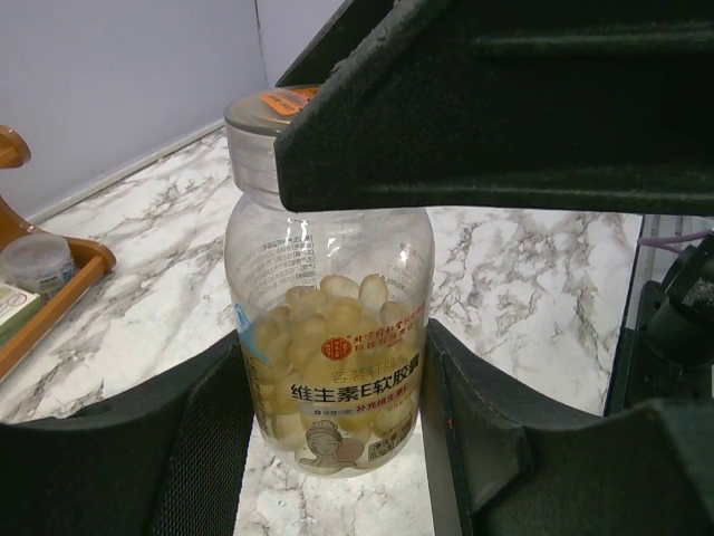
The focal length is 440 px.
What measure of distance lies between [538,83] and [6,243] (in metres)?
0.64

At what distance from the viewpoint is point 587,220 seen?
24.73 inches

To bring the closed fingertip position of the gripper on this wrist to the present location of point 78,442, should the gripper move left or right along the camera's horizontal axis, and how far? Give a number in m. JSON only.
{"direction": "left", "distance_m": 0.025}

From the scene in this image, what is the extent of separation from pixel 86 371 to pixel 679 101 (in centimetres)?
48.8

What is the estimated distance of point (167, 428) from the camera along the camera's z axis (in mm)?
72

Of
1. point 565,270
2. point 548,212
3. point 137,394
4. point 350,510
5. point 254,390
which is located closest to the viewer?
point 137,394

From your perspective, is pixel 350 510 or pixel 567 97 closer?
pixel 567 97

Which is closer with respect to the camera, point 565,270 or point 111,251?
point 111,251

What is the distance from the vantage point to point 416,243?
0.10 m

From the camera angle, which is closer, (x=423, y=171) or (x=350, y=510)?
(x=423, y=171)

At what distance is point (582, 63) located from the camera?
63mm

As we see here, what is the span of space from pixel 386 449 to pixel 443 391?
27mm

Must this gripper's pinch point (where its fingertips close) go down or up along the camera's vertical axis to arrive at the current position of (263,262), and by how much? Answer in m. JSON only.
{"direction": "up", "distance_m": 0.021}

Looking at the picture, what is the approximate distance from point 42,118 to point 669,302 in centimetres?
77.9

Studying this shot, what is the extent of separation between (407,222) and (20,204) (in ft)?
2.26

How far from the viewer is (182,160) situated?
0.71 metres

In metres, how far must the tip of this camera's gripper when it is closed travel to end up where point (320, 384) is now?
0.05

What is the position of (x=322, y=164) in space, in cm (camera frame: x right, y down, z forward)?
(-0.6, -1.7, 6.7)

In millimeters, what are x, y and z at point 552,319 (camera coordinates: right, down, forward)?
(214, 51, 487)

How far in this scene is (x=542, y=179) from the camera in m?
0.07

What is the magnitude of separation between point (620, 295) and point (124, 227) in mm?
638

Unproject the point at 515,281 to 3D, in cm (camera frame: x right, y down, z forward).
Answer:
(18.8, 1.0, 52.9)

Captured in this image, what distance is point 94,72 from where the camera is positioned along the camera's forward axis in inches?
24.02

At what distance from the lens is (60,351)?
0.43m

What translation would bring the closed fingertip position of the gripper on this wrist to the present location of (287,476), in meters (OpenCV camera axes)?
(-0.053, 0.146, 0.206)

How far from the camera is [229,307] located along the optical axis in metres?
0.48

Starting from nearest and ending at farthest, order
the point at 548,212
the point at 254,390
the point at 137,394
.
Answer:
the point at 137,394 → the point at 254,390 → the point at 548,212
